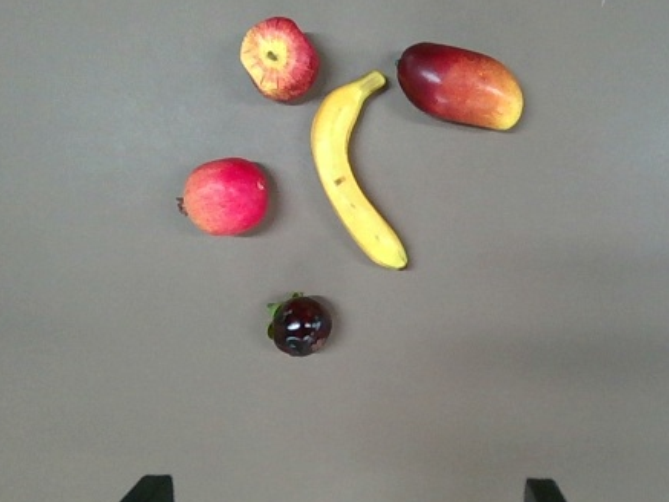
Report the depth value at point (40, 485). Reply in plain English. 69.2 centimeters, roughly.
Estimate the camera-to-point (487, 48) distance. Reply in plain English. Its depth is about 57.5 centimeters.
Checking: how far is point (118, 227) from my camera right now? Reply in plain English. Approximately 64.4 centimeters.
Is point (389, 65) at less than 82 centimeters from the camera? Yep.
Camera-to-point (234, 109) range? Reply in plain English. The camera is 61.5 centimeters from point (234, 109).
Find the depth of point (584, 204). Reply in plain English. Roughly 57.7 centimeters from the viewpoint.
